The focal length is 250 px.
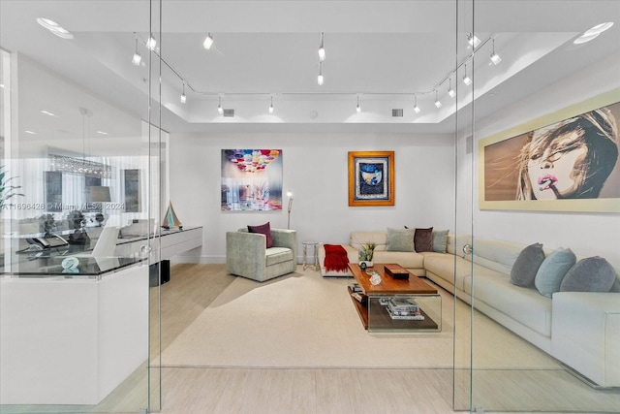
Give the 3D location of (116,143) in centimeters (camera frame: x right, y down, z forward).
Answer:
(-215, -71, 281)

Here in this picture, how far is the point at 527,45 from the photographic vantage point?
229 centimetres

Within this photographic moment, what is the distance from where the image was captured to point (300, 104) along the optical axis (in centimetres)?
423

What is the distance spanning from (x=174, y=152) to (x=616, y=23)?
18.3 ft

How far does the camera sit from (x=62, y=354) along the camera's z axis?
1434 mm

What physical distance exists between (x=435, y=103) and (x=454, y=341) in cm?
375

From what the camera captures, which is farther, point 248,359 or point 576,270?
point 248,359

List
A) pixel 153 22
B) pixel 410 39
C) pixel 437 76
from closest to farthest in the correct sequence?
pixel 153 22 < pixel 410 39 < pixel 437 76

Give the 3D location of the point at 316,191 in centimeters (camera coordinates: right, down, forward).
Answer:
(12, -30, 492)

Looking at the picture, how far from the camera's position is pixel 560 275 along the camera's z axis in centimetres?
156

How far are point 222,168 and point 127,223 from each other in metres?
2.78

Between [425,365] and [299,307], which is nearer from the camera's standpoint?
[425,365]

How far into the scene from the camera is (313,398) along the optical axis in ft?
5.10

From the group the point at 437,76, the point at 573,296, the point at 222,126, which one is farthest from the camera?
the point at 222,126

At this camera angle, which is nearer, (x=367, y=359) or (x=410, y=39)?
(x=367, y=359)

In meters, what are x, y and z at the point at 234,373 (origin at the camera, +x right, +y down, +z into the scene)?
(-0.53, 1.17, 1.77)

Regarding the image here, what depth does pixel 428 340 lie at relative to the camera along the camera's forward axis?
2.20m

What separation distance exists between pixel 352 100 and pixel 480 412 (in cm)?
406

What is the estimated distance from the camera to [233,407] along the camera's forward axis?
4.84 ft

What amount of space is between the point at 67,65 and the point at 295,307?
3.26 meters

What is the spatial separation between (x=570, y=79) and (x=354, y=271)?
247 centimetres

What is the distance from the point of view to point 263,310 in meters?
2.78

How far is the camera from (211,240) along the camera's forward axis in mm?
4895
